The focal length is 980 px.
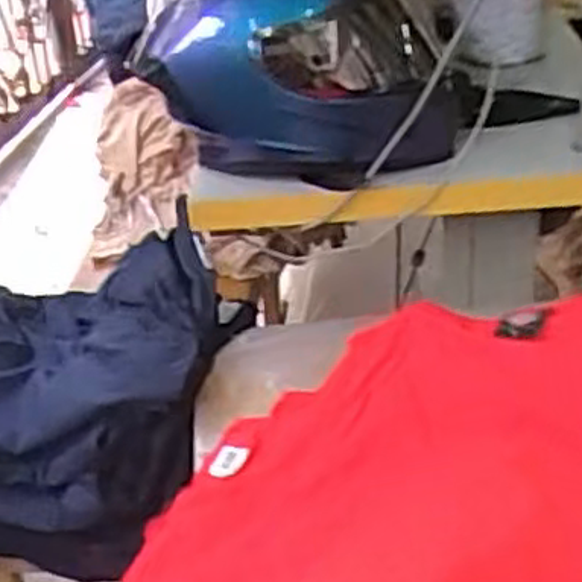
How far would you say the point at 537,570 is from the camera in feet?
1.831

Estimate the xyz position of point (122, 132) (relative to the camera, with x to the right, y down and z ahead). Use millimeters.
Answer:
(-281, -260, 1651)

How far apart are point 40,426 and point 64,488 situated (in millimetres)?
69

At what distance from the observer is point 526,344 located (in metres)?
0.747

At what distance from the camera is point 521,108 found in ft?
3.961

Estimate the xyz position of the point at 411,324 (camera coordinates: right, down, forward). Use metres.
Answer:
(0.101, 0.029, 0.825)

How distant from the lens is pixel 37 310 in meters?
1.250

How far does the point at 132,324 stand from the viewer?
1.045 meters

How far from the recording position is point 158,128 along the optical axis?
5.136ft

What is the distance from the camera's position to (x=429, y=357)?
77.6cm

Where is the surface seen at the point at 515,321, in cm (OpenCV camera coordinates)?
(17.4, 2.4, 76.5)

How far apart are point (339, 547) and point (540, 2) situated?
0.945m

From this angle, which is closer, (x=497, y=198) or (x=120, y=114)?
(x=497, y=198)

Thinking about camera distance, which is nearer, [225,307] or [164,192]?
[225,307]

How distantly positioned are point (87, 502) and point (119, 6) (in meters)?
1.830

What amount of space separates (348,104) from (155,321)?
12.13 inches

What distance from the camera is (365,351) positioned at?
835 millimetres

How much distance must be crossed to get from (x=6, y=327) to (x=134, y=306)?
8.26 inches

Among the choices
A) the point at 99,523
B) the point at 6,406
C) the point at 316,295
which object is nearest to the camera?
the point at 99,523

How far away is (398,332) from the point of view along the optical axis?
0.827 m

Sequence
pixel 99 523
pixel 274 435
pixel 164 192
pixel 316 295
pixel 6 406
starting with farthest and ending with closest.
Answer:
pixel 316 295 > pixel 164 192 > pixel 6 406 > pixel 99 523 > pixel 274 435

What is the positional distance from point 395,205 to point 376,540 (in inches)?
22.03

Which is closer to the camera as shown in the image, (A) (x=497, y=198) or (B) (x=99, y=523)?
(B) (x=99, y=523)
